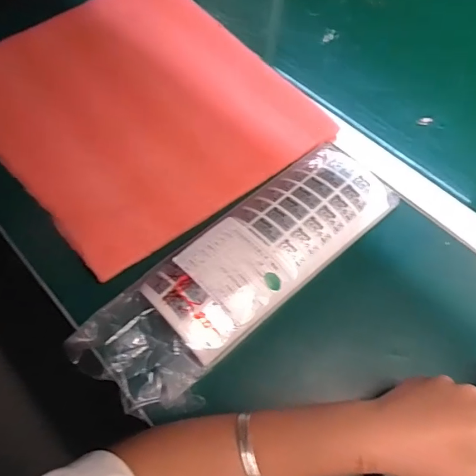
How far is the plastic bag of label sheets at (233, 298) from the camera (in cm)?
41.1
